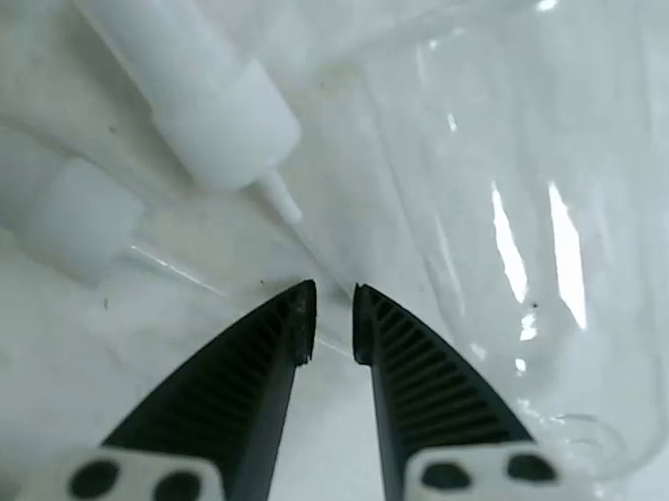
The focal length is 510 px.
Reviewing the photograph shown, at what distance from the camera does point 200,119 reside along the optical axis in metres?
0.109

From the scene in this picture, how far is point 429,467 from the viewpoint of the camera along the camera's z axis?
0.074 meters

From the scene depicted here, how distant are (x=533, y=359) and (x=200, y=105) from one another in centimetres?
11.4

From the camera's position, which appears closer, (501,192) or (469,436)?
(469,436)

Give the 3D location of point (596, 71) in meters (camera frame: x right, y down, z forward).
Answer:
(0.063, -0.043, 0.121)

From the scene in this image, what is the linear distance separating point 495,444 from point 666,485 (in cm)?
12.9

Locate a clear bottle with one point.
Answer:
(525, 235)

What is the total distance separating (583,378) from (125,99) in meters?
0.147

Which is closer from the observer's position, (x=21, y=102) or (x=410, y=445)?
(x=410, y=445)

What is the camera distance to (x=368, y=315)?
4.79 inches

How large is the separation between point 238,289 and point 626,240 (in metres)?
0.105

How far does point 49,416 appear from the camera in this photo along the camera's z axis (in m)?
0.149

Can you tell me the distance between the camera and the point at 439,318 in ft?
0.472

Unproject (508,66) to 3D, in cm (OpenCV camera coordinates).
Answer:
(4.1, -4.3, 12.0)

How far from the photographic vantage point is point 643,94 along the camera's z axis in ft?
0.403

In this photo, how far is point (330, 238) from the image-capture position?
0.133 m

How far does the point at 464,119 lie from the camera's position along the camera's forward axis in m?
0.123
